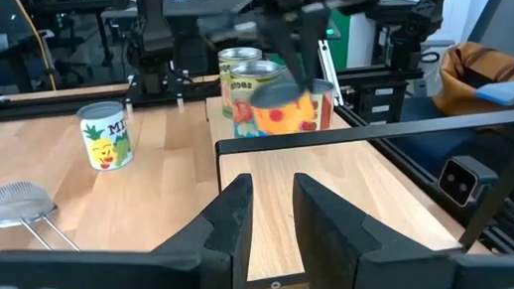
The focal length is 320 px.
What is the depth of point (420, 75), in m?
0.779
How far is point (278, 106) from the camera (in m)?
0.336
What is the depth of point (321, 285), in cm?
7.7
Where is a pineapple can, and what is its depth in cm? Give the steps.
Location: (102, 116)
Opposite edges: (98, 102), (112, 169)
Span in pixels = √((112 − 98)² + (169 − 102)²) = 68 px
Physical span ≈ 10.3 cm
Depth = focal length × physical span / span in pixels = 320 × 10.3 / 68 = 48.5 cm
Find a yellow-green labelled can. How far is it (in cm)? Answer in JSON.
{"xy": [256, 72], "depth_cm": 40.8}
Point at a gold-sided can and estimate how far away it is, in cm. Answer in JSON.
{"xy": [234, 56], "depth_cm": 47.7}
